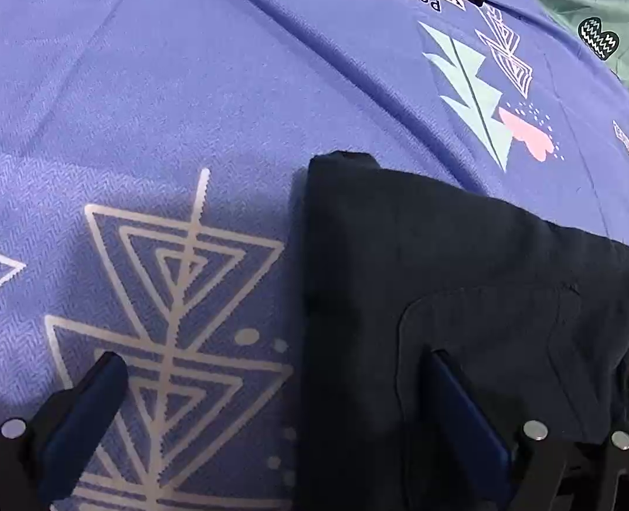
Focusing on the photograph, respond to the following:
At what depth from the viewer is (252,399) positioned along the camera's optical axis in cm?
12.0

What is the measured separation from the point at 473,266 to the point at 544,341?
0.049 m

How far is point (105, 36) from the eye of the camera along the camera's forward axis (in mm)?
157

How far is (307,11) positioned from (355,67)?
62 mm

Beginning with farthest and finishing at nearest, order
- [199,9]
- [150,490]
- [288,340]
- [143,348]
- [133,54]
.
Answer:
1. [199,9]
2. [133,54]
3. [288,340]
4. [143,348]
5. [150,490]

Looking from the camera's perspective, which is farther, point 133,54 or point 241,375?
point 133,54

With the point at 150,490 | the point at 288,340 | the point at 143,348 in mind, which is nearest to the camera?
the point at 150,490

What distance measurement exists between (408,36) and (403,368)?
0.886 ft

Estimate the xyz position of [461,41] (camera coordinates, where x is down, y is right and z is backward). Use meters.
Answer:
(-0.213, 0.156, -0.296)

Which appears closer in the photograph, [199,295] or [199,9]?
[199,295]

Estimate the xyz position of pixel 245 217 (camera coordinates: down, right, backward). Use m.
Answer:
(-0.016, -0.029, -0.153)

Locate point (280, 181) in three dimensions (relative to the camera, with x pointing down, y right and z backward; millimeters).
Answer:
(-35, -16, -167)

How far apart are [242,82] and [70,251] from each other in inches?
4.97

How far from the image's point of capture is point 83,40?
0.150 m

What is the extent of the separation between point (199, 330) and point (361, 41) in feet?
0.732

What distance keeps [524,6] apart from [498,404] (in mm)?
615

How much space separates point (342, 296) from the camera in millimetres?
117

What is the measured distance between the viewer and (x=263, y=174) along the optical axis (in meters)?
0.164

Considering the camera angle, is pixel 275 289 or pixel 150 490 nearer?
pixel 150 490

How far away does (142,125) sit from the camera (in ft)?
0.491

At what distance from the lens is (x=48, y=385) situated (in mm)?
92

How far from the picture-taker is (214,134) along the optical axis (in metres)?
0.163

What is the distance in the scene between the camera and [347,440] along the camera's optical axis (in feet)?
0.343
